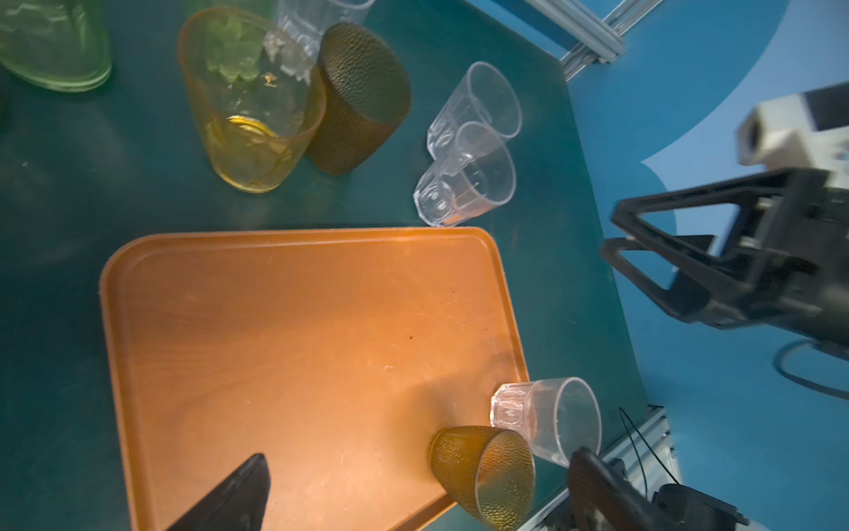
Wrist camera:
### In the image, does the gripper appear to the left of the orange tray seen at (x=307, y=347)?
nope

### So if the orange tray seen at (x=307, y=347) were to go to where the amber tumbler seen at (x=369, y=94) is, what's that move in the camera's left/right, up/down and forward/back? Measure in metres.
0.058 m to the right, 0.183 m up, 0.032 m back

